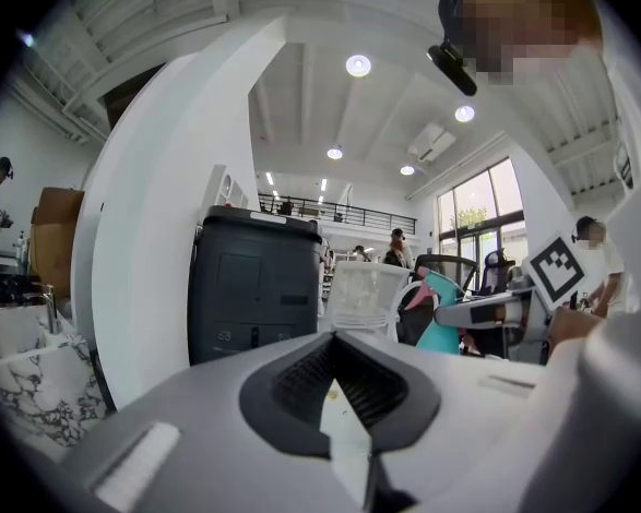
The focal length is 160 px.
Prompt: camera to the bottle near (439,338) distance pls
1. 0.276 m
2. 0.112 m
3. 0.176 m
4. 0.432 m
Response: 3

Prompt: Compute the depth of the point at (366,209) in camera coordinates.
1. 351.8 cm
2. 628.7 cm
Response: 2

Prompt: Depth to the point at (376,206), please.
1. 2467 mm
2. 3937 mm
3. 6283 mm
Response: 3

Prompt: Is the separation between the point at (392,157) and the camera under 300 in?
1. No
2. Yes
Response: 2

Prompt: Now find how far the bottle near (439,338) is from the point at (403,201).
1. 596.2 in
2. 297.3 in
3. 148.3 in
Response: 2

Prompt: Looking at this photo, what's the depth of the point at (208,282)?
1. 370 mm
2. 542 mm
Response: 2

